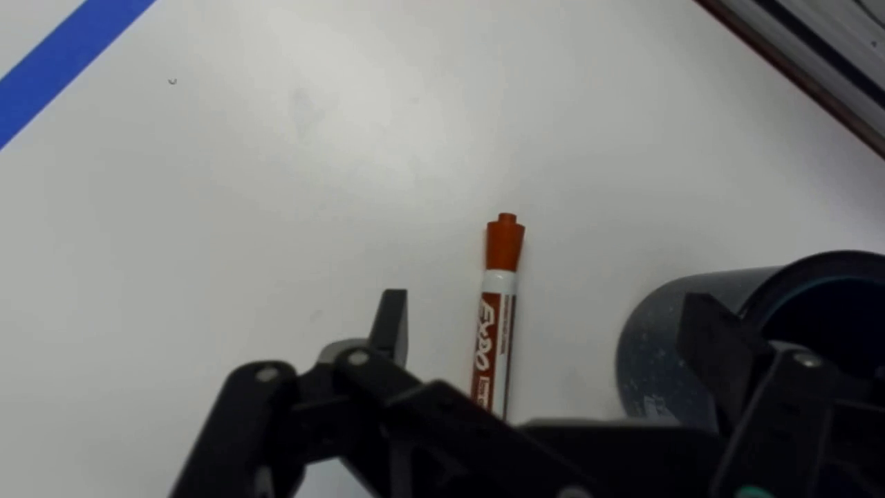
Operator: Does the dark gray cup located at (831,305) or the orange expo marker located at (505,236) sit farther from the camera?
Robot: orange expo marker
